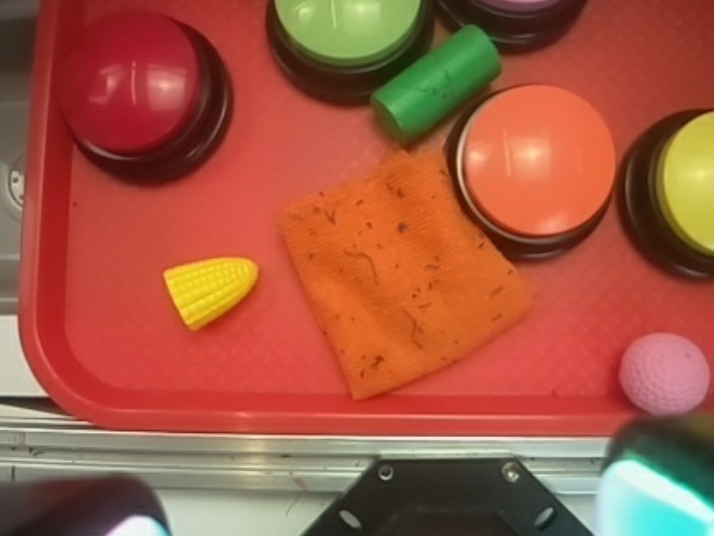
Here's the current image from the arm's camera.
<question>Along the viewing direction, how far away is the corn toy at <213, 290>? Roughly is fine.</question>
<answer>about 27 cm</answer>
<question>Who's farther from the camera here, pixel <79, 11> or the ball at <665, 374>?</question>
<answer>pixel <79, 11></answer>
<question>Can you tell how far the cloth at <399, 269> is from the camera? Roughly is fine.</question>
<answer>about 26 cm</answer>
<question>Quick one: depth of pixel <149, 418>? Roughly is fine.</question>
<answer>about 28 cm</answer>
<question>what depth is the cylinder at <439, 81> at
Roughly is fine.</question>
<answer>about 27 cm</answer>
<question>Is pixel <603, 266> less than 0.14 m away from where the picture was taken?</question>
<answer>no</answer>
